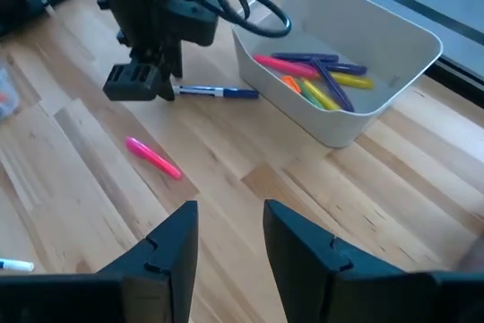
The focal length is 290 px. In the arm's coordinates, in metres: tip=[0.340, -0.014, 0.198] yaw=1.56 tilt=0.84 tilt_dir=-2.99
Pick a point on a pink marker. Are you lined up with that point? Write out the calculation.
Pink marker: at (152, 157)
Where the gripper would land, going straight down: (253, 272)
Gap right in the image ≈ -0.111 m
Gap up in the image ≈ 0.132 m
Image right, in the arm's axes = (cos(yaw), sin(yaw)) = (cos(1.56), sin(1.56)) = (0.011, 1.000)
Image up, in the arm's axes = (-sin(yaw), cos(yaw)) = (-1.000, 0.011)
Move = gap right × image right + gap up × image up = -0.111 × (0.011, 1.000) + 0.132 × (-1.000, 0.011) = (-0.133, -0.110) m
New position = tip + move = (0.340, -0.014) + (-0.133, -0.110) = (0.207, -0.124) m
Length of the move = √((-0.133)² + (-0.110)²) = 0.173 m
Lined up (within 0.02 m)? 0.173 ≥ 0.02, so no
